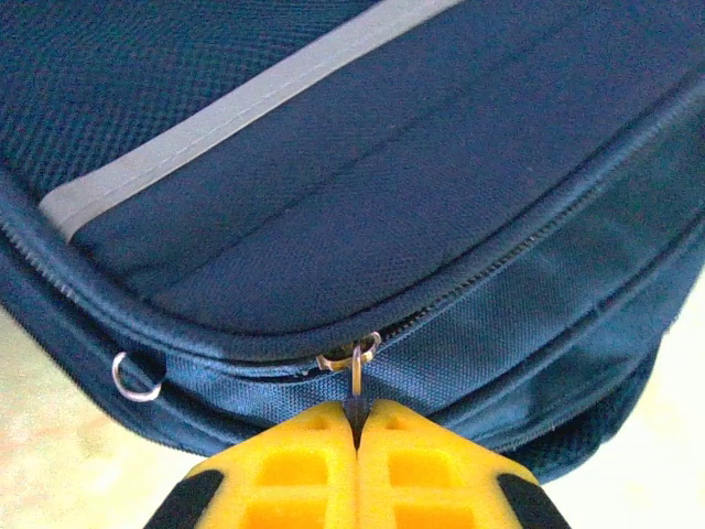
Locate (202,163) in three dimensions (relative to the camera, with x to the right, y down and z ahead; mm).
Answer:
(-38, -25, 109)

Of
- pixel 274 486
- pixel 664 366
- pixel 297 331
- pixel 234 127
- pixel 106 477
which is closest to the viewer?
pixel 274 486

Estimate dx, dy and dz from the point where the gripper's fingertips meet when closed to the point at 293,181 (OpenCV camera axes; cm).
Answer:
(-1.6, -5.1, 1.4)

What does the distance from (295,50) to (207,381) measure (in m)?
0.09

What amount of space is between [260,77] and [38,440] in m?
0.18

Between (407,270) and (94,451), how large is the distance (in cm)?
17.5

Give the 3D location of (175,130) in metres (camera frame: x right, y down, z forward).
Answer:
(-0.046, -0.035, 0.112)

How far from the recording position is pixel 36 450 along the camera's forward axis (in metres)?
0.18

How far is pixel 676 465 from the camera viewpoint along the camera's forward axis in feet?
0.82

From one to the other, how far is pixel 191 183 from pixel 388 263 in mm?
53

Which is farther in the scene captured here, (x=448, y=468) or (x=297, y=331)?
(x=297, y=331)

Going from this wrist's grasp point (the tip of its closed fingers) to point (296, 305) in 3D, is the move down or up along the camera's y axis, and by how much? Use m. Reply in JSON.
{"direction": "up", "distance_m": 0.021}

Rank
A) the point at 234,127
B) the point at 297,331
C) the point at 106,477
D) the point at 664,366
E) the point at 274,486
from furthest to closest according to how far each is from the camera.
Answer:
the point at 664,366 → the point at 106,477 → the point at 234,127 → the point at 297,331 → the point at 274,486

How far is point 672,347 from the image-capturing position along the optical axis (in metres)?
0.26

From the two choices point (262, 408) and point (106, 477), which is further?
point (106, 477)

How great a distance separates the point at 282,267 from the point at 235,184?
0.03 m

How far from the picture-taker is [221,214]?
0.10 meters

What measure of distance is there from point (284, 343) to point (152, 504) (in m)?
0.15

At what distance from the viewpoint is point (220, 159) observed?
0.11 meters

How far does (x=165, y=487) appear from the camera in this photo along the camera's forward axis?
193 mm

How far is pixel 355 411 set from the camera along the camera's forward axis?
0.08m

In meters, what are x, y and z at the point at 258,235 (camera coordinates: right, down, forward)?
(-0.023, -0.007, 0.104)

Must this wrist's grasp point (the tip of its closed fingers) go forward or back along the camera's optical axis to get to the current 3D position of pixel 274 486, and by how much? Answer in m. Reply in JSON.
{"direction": "back", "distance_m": 0.034}

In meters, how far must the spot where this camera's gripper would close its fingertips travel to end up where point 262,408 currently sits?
0.03

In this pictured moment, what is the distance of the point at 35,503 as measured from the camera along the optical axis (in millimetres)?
183

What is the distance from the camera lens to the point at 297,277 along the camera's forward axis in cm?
9.9
